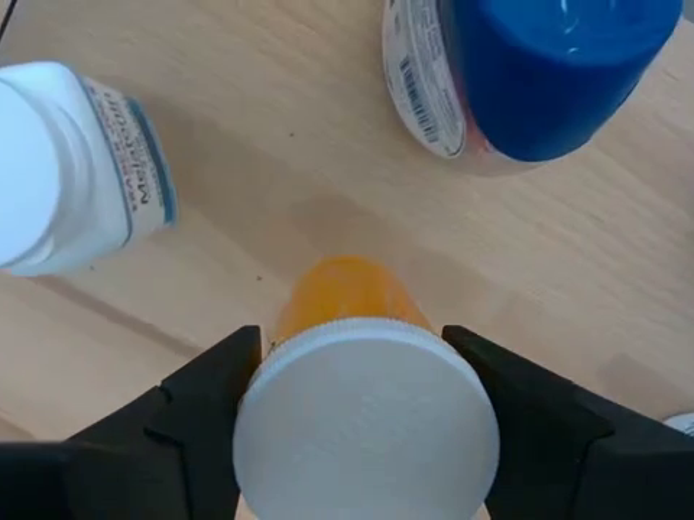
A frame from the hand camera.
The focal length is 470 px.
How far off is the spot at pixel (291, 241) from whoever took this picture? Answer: The distance from the camera to the spot at pixel (291, 241) is 18.0 cm.
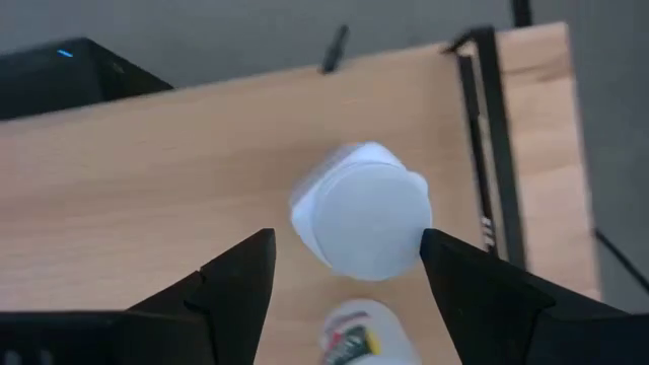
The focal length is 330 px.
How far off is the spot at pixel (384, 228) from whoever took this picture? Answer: The distance from the camera to the spot at pixel (384, 228) is 10.6 cm.
